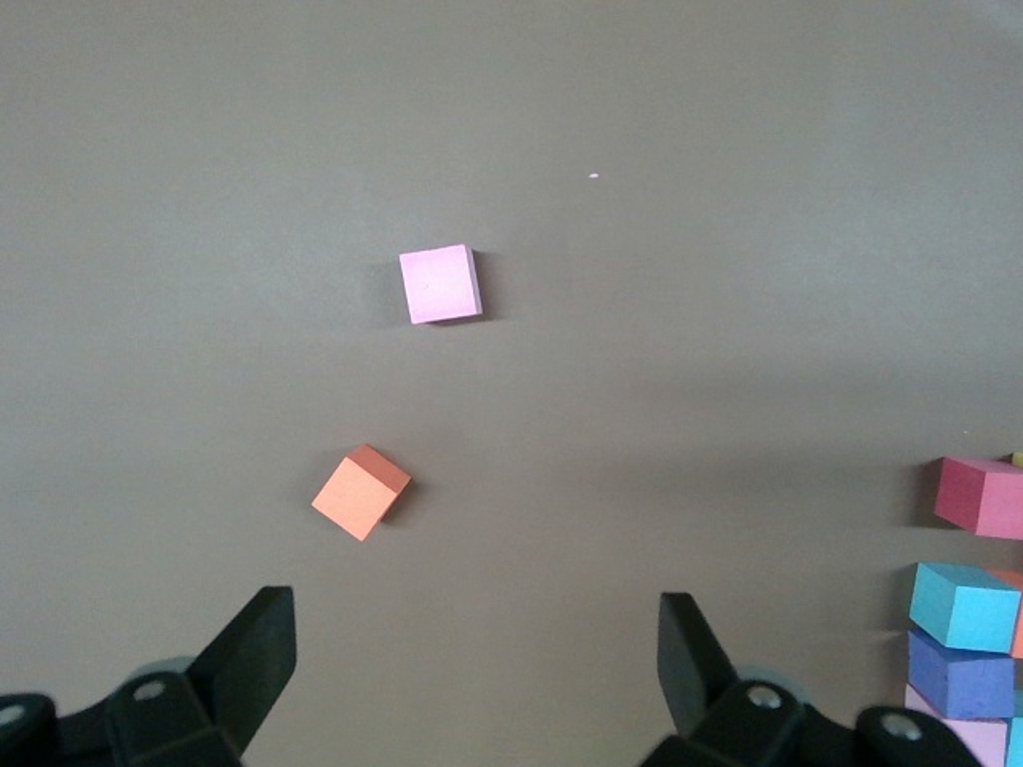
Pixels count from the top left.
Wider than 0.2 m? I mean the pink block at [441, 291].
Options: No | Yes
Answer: No
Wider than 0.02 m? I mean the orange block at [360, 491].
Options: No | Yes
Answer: Yes
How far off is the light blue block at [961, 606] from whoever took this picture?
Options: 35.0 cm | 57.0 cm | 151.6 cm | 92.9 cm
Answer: 57.0 cm
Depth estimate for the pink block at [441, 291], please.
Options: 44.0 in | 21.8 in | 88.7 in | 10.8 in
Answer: 21.8 in
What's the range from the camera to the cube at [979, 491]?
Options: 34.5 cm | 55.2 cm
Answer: 55.2 cm
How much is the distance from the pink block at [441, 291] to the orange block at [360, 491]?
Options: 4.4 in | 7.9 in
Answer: 7.9 in
